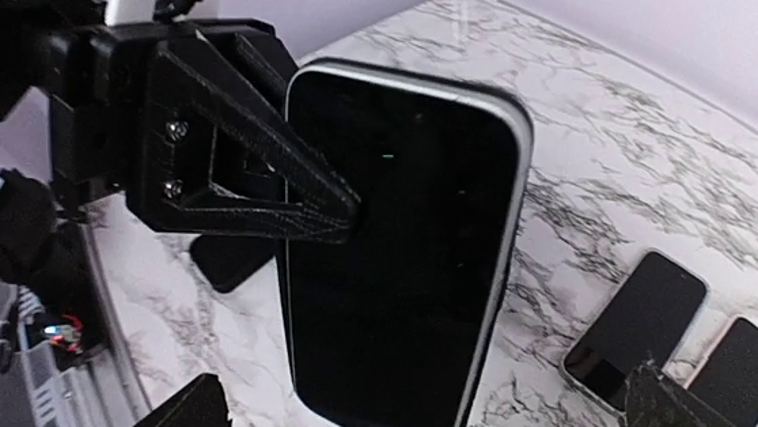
[INFO] the black-screened phone at 738,382 horizontal side vs hand: Right.
[INFO] the black-screened phone at 738,382 above/below tool axis (wrist cam): 7.5 inches down.
[INFO] the black-screened phone at 738,382 depth along approach from the fingertips: 4.8 inches.
